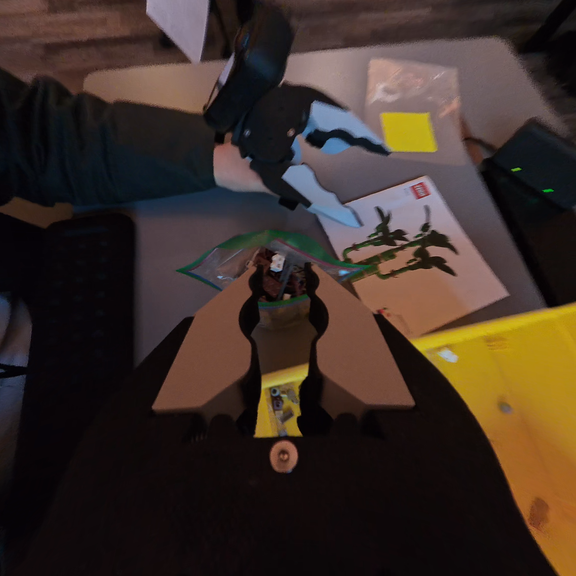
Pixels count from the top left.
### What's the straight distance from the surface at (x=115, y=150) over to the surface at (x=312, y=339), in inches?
12.2 inches.

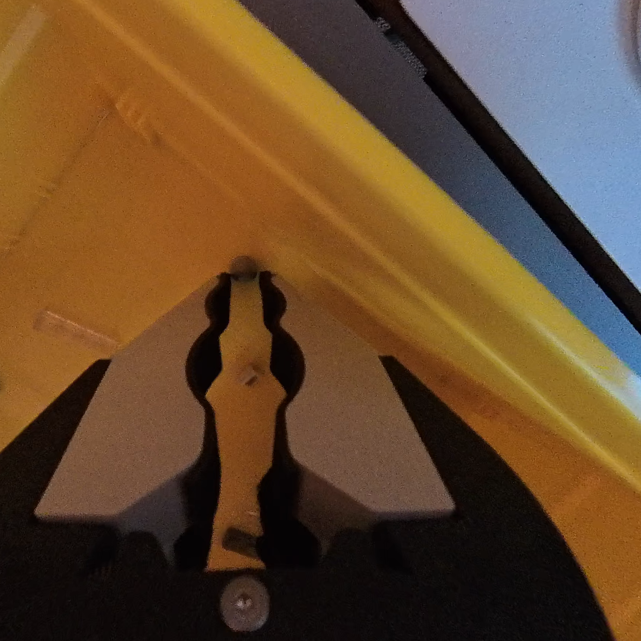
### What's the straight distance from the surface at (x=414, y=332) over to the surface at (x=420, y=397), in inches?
2.1 inches.

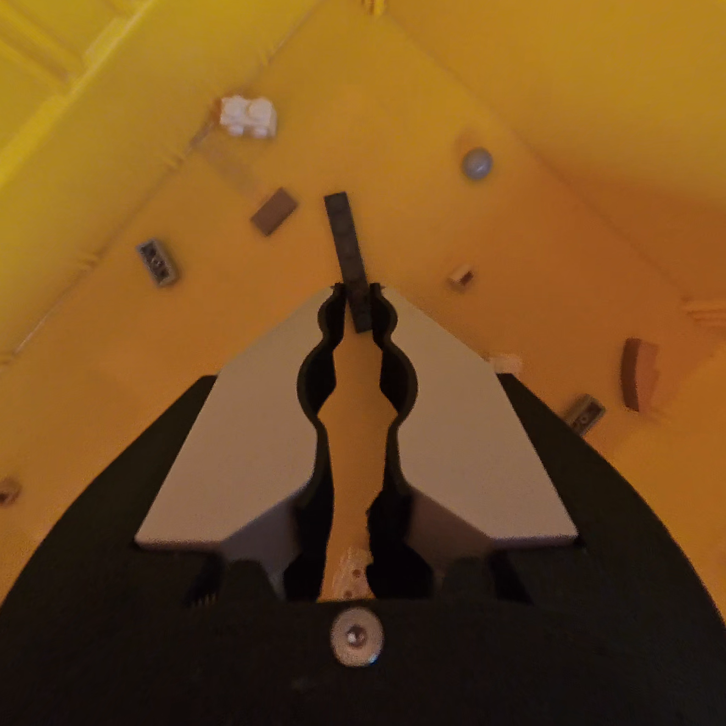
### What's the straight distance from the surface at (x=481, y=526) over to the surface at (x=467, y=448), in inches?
0.6 inches.

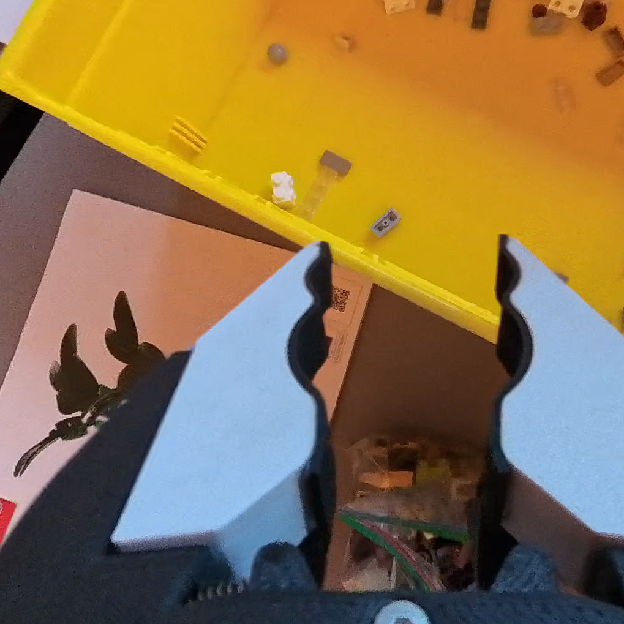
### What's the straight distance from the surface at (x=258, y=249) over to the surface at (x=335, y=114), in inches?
3.3 inches.

